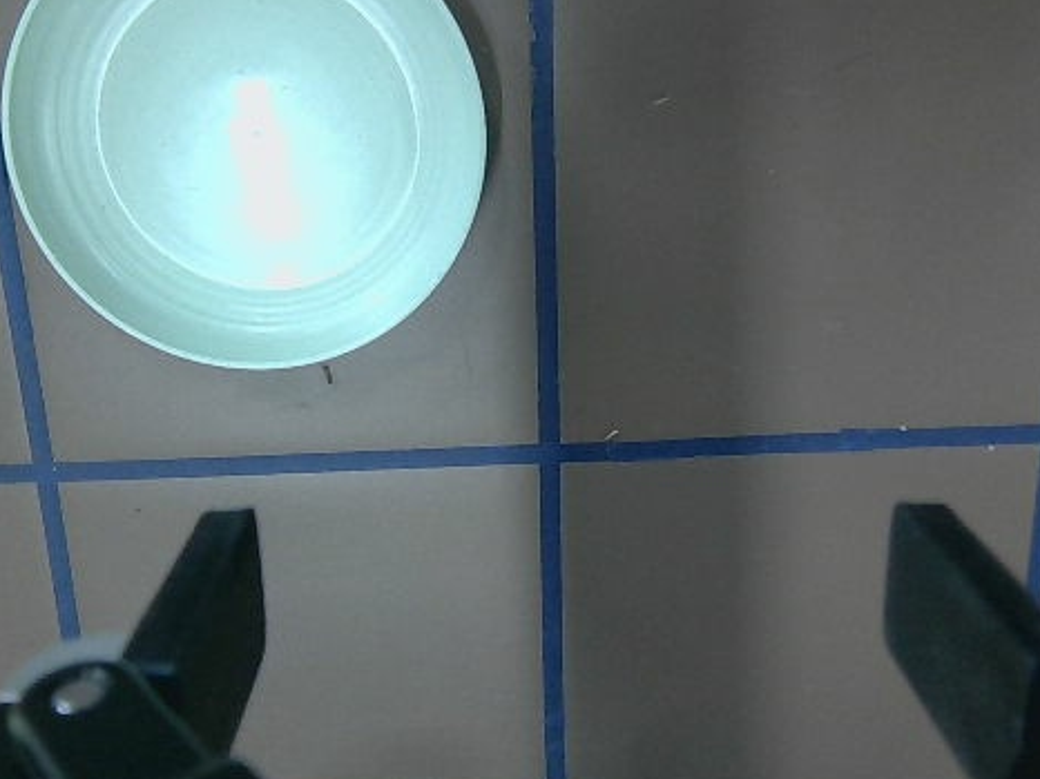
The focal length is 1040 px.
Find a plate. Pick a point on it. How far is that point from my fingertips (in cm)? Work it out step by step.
Where the fingertips would meet: at (572, 527), depth ≈ 15.9 cm
Plate: at (244, 110), depth ≈ 44.0 cm
Forward = object depth - fingertip depth = 44.0 - 15.9 = 28.1 cm
Right of the fingertips ≈ -11.8 cm
Down from the fingertips ≈ -10.8 cm
Straight-line distance = √(forward² + right² + down²) = √(28.1² + (-11.8)² + (-10.8)²) = 32.3 cm
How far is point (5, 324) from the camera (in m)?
0.472
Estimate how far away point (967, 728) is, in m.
0.119
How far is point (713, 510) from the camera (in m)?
0.501
